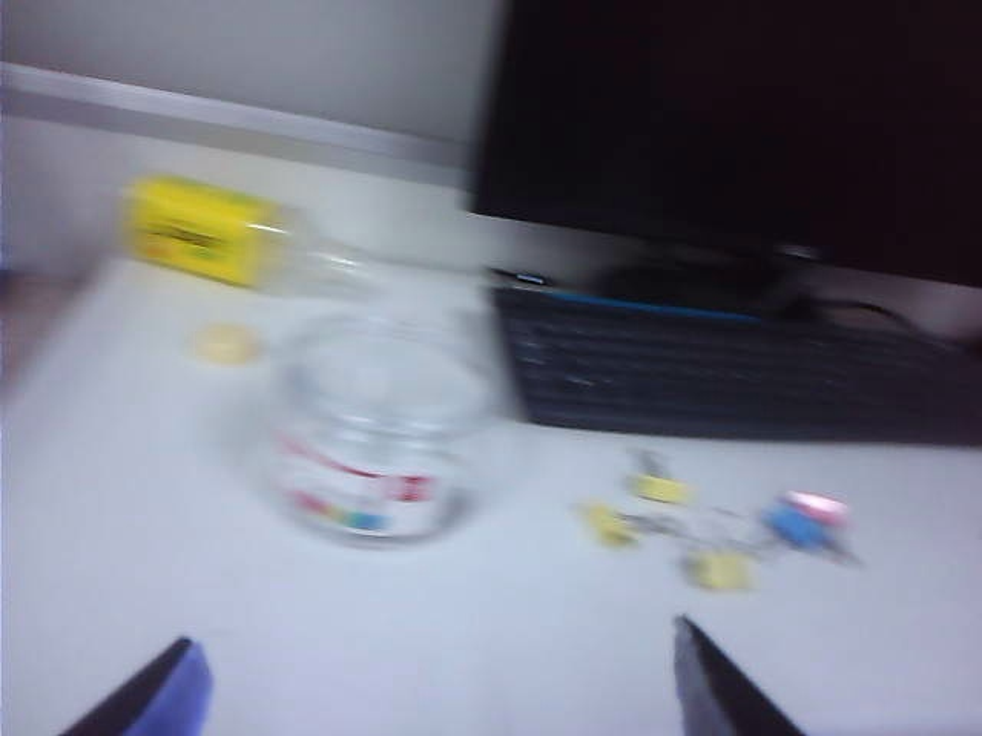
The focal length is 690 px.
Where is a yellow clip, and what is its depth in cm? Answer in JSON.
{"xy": [655, 489], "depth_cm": 37.5}
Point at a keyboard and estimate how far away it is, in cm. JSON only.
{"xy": [599, 364], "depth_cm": 45.4}
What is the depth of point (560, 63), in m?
0.466
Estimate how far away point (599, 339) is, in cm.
47.8
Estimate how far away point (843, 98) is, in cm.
50.6
